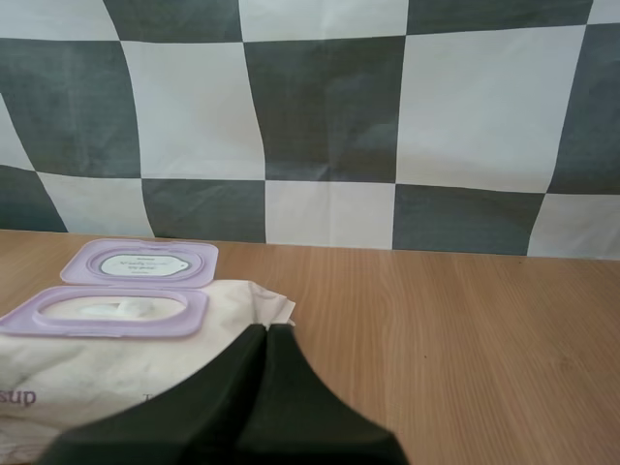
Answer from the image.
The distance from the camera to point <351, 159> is 426 mm.
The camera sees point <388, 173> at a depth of 426 mm.
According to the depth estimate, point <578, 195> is 392 mm from the camera.
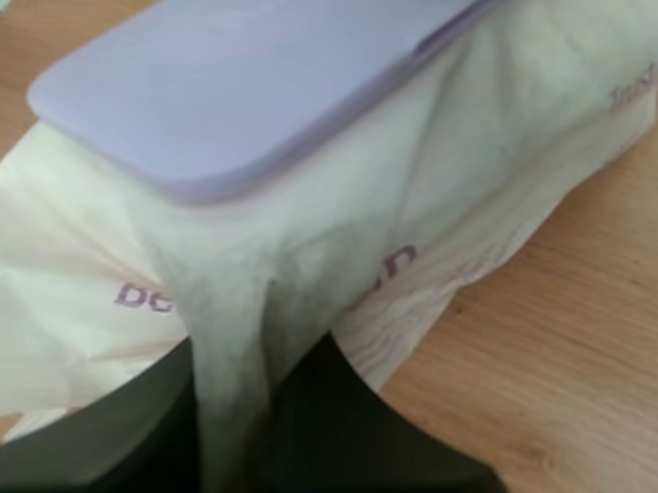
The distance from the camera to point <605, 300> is 156 mm.
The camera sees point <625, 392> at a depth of 148 mm.
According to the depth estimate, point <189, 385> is 93 mm from the camera.
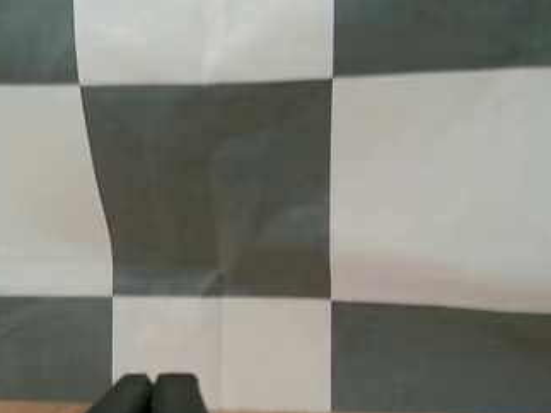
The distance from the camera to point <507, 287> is 440 mm.
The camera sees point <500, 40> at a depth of 400 mm.
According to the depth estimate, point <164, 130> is 423 mm from the camera.
